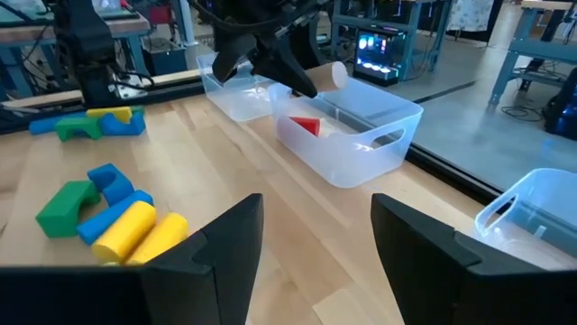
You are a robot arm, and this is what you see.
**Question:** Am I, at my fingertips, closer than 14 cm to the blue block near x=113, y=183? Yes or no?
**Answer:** no

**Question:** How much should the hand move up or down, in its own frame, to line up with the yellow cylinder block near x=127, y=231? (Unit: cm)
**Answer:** 10.4 cm down

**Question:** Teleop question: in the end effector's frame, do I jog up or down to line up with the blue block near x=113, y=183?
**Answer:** down

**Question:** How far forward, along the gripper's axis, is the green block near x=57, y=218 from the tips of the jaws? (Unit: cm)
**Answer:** 16.2 cm

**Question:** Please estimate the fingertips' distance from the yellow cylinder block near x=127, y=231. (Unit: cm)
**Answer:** 24.0 cm

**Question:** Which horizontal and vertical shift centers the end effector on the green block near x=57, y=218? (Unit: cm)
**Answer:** 24.8 cm to the left, 10.3 cm down

